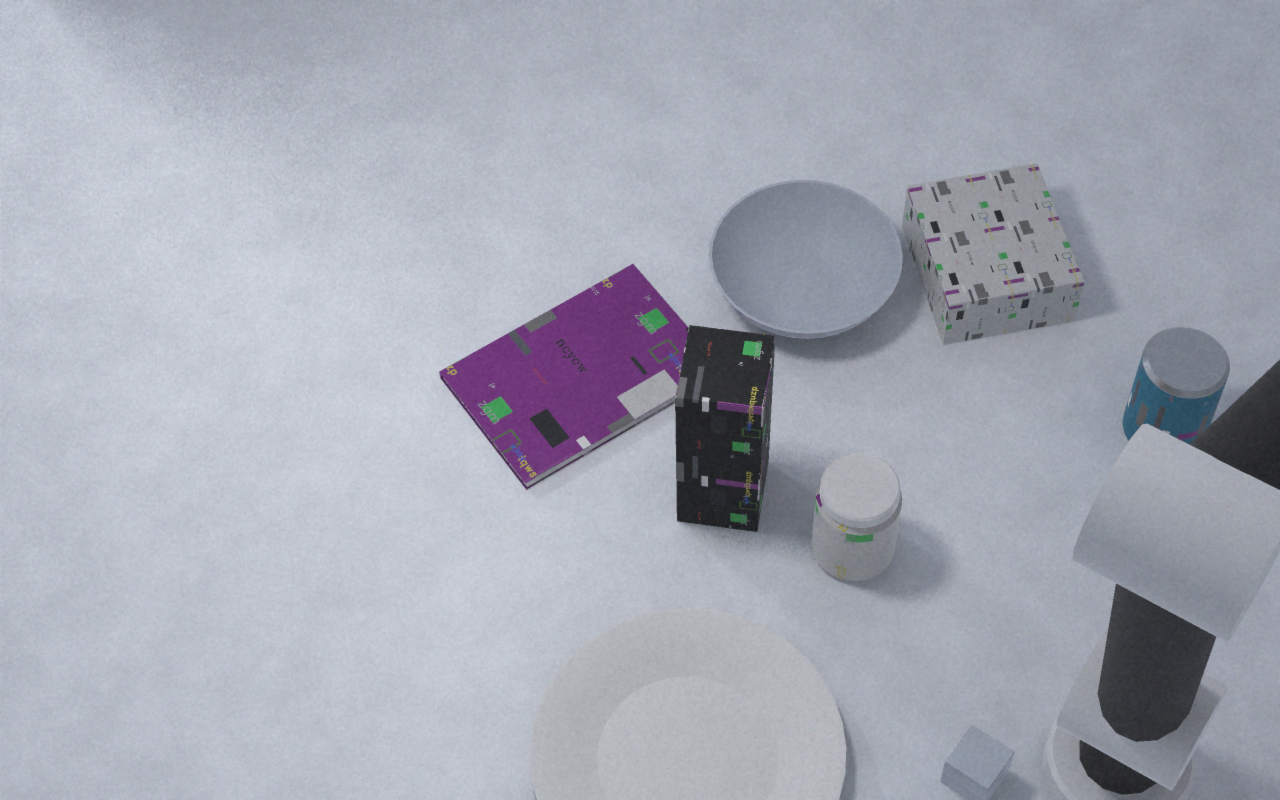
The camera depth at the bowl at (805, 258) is 6.6 ft.
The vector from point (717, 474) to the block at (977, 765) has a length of 1.1 ft.
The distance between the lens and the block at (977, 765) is 5.5 ft.
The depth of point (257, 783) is 5.6 ft.
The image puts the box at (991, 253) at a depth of 6.3 ft.
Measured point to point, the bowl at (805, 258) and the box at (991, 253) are 0.6 ft apart.
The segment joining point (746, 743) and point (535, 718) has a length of 0.6 ft.
